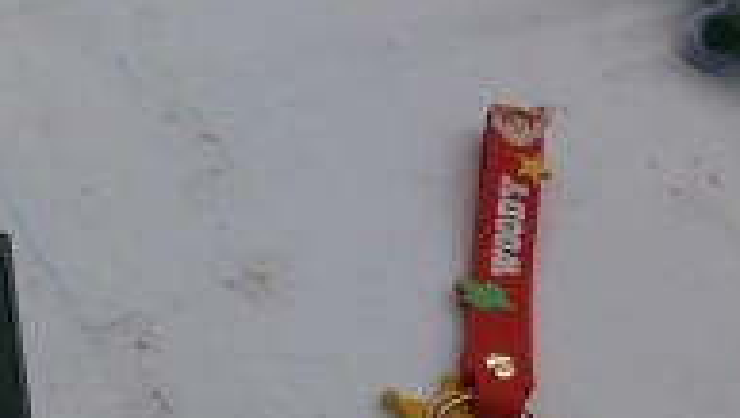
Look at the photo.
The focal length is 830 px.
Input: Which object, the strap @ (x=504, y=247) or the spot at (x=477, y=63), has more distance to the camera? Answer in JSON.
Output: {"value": "spot at (x=477, y=63)"}
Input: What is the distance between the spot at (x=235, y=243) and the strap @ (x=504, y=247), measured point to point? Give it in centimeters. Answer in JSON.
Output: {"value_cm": 7.2}
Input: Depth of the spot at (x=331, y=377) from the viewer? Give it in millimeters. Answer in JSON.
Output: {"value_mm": 194}
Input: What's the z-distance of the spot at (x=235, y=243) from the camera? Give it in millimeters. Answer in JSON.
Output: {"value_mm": 217}
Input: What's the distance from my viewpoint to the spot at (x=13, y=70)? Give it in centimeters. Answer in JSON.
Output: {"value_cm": 24.8}
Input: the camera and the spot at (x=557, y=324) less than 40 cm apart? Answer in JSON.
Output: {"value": true}
